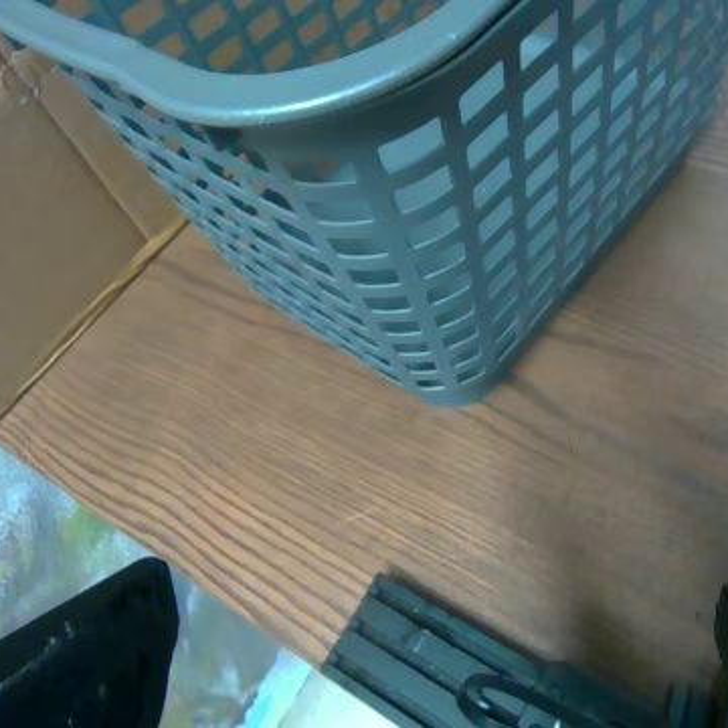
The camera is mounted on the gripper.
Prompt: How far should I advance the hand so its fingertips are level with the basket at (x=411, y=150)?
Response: 167 mm

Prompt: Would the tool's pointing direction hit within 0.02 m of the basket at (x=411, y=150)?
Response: no

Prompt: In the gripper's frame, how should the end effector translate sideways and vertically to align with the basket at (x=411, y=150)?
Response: left by 10 mm / up by 38 mm

